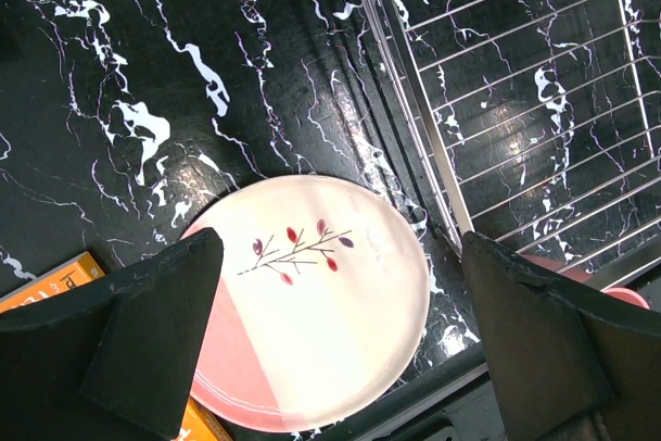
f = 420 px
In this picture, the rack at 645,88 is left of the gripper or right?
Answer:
right
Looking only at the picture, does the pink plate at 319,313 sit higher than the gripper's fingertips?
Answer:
no
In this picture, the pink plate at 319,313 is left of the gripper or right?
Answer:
left
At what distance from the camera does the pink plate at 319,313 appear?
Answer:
around 13.2 inches
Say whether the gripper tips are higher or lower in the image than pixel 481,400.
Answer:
higher
